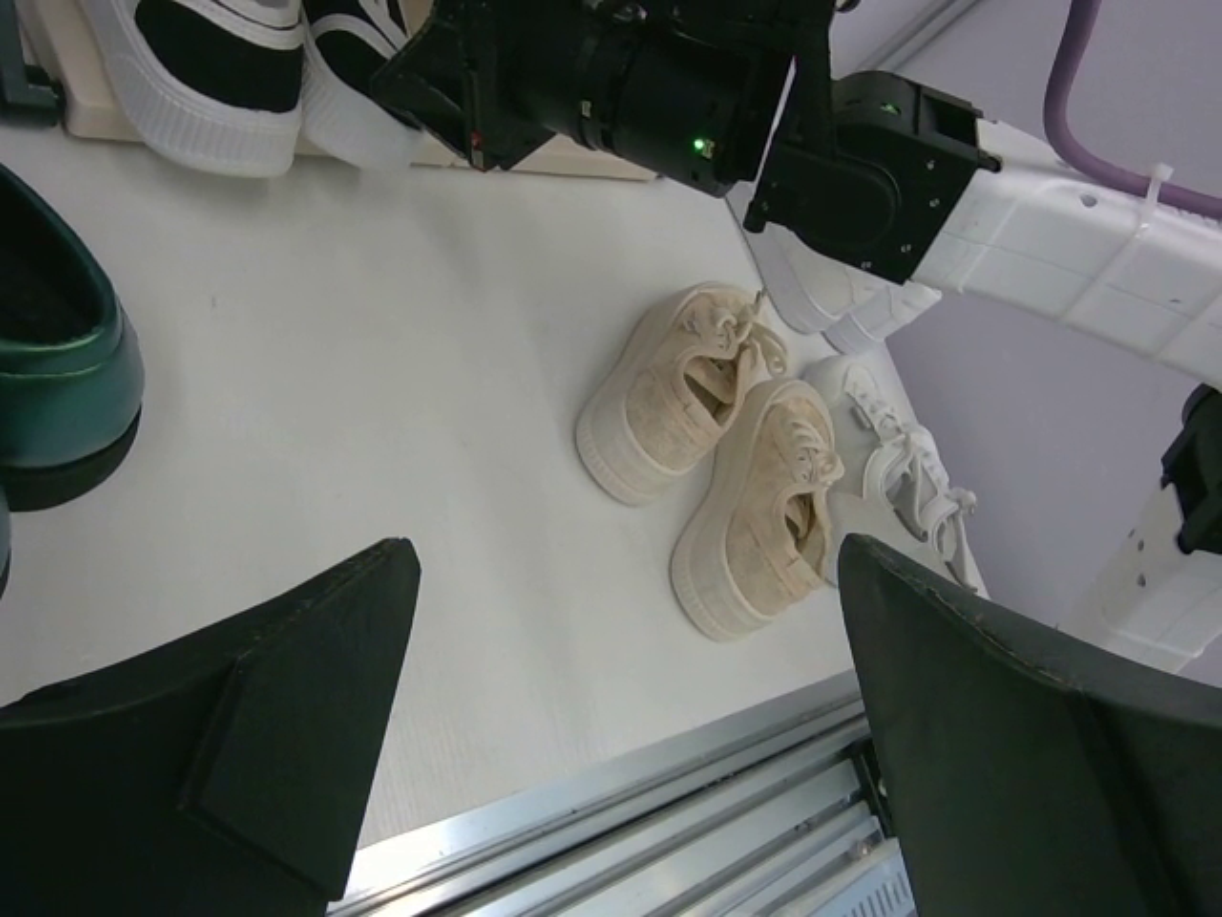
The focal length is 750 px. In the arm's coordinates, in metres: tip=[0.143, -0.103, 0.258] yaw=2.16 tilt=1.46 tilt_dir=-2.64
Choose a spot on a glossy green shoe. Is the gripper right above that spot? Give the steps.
Glossy green shoe: at (69, 348)
Where the gripper would land: (261, 744)
Error right in the image ≈ -0.112 m
Error up in the image ≈ 0.087 m
Image right, in the arm's axes = (cos(yaw), sin(yaw)) = (cos(2.16), sin(2.16)) = (-0.556, 0.831)
Image up, in the arm's axes = (-sin(yaw), cos(yaw)) = (-0.831, -0.556)
Move = error right · image right + error up · image up = -0.112 · (-0.556, 0.831) + 0.087 · (-0.831, -0.556) = (-0.010, -0.141) m
Goal = tip + move = (0.143, -0.103) + (-0.010, -0.141) = (0.133, -0.244) m
Length of the move = √((-0.010)² + (-0.141)²) = 0.141 m
Lined up (within 0.02 m)? 0.141 ≥ 0.02, so no
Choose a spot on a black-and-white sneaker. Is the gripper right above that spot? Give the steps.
Black-and-white sneaker: at (205, 71)
Where the gripper would land: (261, 744)
Error right in the image ≈ -0.116 m
Error up in the image ≈ 0.251 m
Image right, in the arm's axes = (cos(yaw), sin(yaw)) = (cos(2.16), sin(2.16)) = (-0.556, 0.831)
Image up, in the arm's axes = (-sin(yaw), cos(yaw)) = (-0.831, -0.556)
Move = error right · image right + error up · image up = -0.116 · (-0.556, 0.831) + 0.251 · (-0.831, -0.556) = (-0.144, -0.236) m
Goal = tip + move = (0.143, -0.103) + (-0.144, -0.236) = (-0.001, -0.339) m
Length of the move = √((-0.144)² + (-0.236)²) = 0.276 m
Lined up (within 0.02 m)? 0.276 ≥ 0.02, so no
